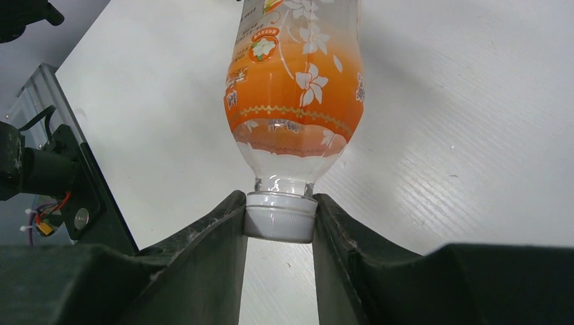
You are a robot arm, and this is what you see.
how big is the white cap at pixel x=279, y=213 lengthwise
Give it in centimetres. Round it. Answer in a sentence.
The object referred to as the white cap at pixel x=279, y=213 is roughly 3 centimetres long.
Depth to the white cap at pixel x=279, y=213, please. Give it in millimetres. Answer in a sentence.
The distance between the lens and the white cap at pixel x=279, y=213 is 114 millimetres.
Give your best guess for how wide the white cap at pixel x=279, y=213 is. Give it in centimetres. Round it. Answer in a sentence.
To fit around the white cap at pixel x=279, y=213, the fingers should spread 2 centimetres.
